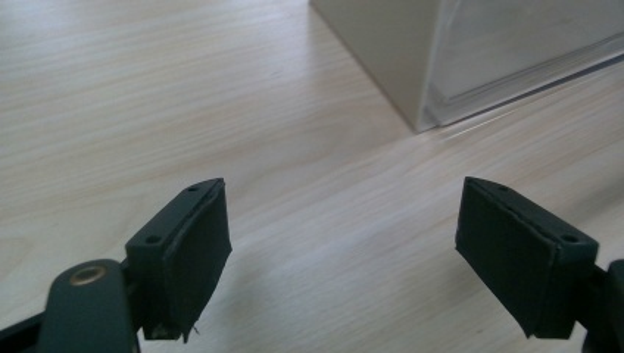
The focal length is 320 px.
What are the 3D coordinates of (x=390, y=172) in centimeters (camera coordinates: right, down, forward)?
(3.6, -0.2, 14.6)

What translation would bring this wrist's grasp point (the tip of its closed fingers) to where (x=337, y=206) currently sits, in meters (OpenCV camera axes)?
(0.001, 0.005, 0.024)

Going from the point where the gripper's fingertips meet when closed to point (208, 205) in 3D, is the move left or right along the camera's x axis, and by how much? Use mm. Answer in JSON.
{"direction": "left", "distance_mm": 36}

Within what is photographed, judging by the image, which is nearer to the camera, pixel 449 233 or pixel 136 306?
pixel 136 306

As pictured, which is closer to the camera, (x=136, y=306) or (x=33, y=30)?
(x=136, y=306)

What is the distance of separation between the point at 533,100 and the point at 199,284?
0.186m

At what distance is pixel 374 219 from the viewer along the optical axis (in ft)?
0.441

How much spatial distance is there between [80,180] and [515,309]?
16.8cm

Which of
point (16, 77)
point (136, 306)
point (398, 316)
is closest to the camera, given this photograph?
point (136, 306)

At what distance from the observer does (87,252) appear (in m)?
0.125

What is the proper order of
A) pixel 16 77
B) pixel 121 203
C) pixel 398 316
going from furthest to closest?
pixel 16 77
pixel 121 203
pixel 398 316

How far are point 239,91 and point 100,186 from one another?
7.9 centimetres

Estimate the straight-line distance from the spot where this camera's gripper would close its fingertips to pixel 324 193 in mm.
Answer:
27

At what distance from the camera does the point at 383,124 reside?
0.160 meters

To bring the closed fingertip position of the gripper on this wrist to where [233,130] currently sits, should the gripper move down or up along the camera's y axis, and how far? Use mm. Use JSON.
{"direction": "up", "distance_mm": 30}

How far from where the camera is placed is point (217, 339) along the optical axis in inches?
4.36

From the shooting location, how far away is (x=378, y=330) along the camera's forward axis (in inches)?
4.45

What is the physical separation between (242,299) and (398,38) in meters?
0.132

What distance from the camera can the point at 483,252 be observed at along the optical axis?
87mm

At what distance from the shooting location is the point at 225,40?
7.52 inches

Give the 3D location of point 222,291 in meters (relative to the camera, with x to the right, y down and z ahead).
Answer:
(-0.033, 0.043, 0.119)

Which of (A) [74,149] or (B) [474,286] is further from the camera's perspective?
(A) [74,149]

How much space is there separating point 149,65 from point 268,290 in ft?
0.469

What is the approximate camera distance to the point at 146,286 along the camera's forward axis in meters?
0.064

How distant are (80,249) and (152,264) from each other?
8.8 centimetres

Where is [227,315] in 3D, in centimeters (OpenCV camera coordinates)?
(-3.1, 5.0, 11.5)

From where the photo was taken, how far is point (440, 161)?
0.150m
